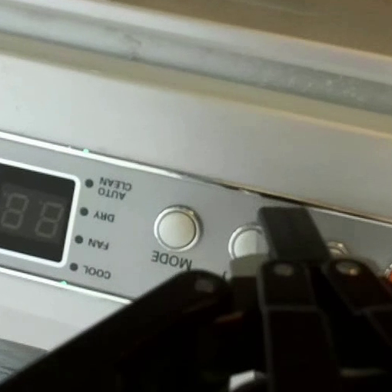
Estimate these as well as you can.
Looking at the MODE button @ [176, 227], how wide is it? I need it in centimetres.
About 1.5 cm.
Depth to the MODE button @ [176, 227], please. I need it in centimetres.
About 18.9 cm.
